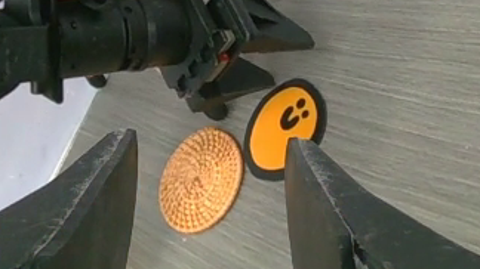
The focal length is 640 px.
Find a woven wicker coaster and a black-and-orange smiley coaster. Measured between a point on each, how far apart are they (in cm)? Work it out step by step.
Woven wicker coaster: pixel (203, 172), depth ≈ 58.2 cm
Black-and-orange smiley coaster: pixel (291, 113), depth ≈ 54.7 cm
Difference across the image ≈ 9.4 cm
Depth difference = 58.2 - 54.7 = 3.5 cm
Straight-line distance = sqrt(difference across the image^2 + depth difference^2) = sqrt(9.4^2 + 3.5^2) = 10.0 cm
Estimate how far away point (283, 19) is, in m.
0.52
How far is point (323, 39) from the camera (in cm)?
56.1
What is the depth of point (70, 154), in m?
0.76
